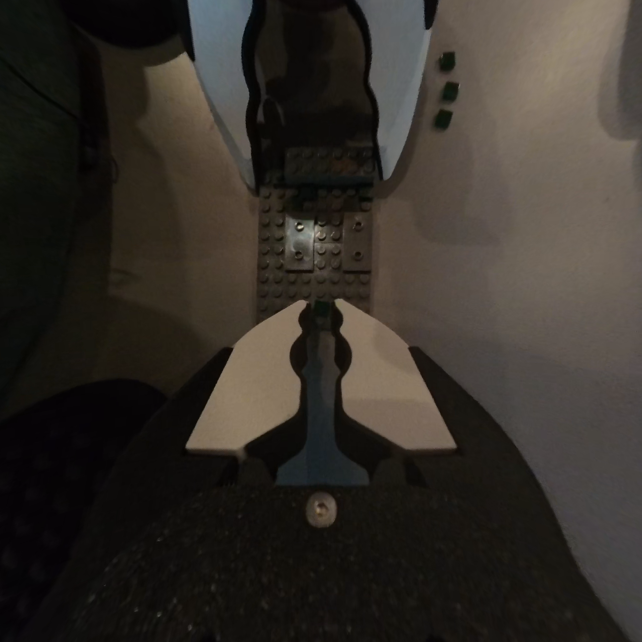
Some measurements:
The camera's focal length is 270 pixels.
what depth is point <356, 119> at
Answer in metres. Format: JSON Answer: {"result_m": 0.162}
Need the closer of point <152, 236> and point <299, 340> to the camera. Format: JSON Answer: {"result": "point <299, 340>"}
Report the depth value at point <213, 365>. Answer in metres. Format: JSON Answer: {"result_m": 0.088}
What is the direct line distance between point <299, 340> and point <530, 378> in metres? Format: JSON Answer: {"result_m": 0.131}
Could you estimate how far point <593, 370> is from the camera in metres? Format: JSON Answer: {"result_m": 0.143}
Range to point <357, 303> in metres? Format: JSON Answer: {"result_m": 0.151}
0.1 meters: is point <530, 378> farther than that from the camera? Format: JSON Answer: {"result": true}
